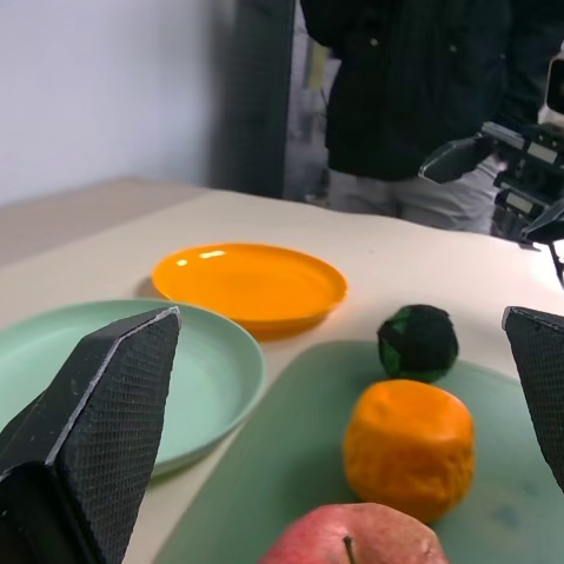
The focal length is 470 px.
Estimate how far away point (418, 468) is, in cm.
21.9
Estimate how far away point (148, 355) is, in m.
0.084
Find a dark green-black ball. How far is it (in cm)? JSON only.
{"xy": [419, 349], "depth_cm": 32.1}
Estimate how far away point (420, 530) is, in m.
0.159
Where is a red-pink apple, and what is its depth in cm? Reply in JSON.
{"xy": [356, 533], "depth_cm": 15.3}
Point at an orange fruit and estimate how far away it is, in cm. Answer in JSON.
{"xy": [409, 446], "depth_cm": 21.9}
